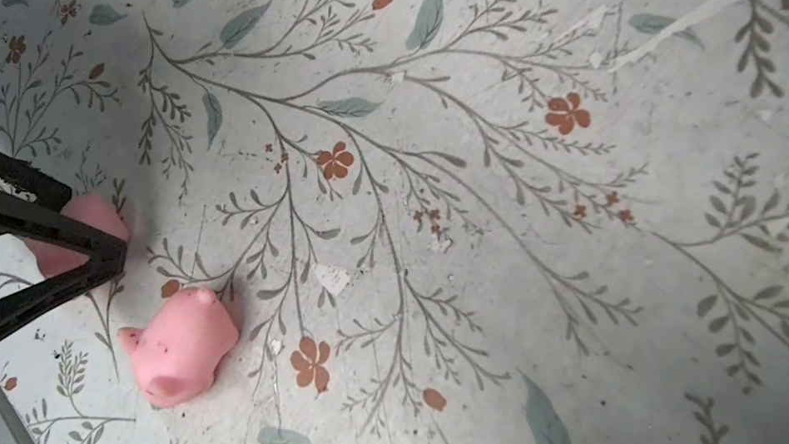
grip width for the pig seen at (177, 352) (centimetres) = 4
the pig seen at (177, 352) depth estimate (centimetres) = 21
